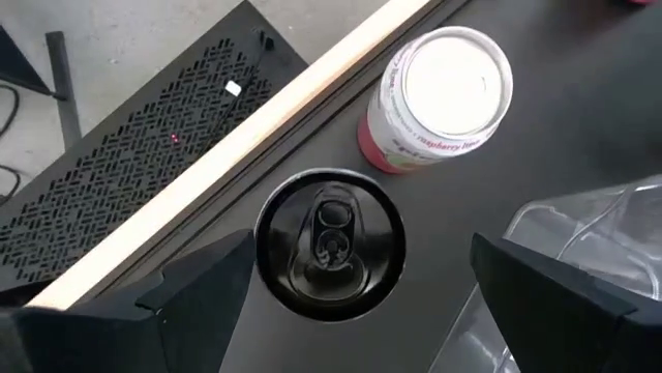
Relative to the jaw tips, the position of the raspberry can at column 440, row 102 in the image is higher.
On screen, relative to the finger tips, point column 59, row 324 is lower.
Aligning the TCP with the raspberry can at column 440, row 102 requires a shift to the right.
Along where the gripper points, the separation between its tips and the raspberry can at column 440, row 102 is 0.07 m.
